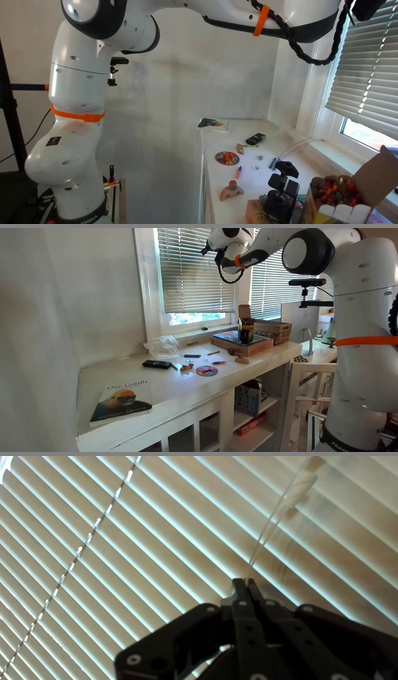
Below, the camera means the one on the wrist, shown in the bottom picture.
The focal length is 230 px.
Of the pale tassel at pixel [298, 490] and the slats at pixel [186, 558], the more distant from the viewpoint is the slats.
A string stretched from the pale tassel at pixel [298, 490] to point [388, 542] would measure 7.5 cm.
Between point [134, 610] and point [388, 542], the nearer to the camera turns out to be point [388, 542].
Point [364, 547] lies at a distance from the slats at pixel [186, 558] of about 14.2 cm.
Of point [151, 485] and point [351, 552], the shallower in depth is point [351, 552].
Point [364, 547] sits 17.2 cm from the camera.
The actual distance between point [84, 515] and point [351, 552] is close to 24.7 cm.
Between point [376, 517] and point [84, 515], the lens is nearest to point [376, 517].
